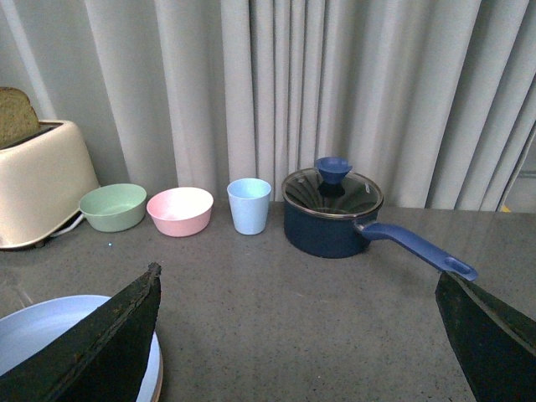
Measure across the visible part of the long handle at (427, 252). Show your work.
Real size ≈ 16.6 cm
Opposite edges: (363, 223), (476, 274)
Apparent size = √((476 − 363)² + (274 − 223)²) = 124 px
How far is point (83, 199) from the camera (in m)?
0.597
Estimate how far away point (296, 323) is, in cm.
41.5
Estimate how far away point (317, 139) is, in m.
0.619
